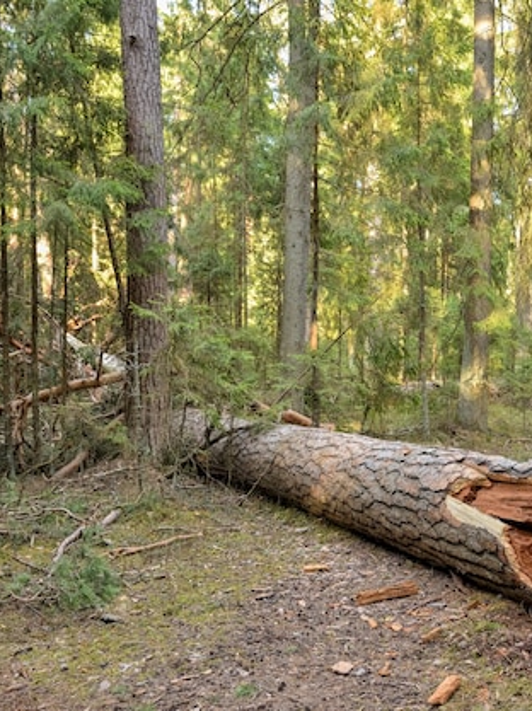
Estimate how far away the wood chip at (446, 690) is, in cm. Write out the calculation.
Opposite edges: (458, 675), (431, 707)
Physical size ≈ 19.8 cm
Size in pixels = √((458 − 431)² + (707 − 675)²) = 42 px
Focal length ≈ 690 px
Depth = focal length × physical size / size in pixels = 690 × 19.8 / 42 = 325.3 cm
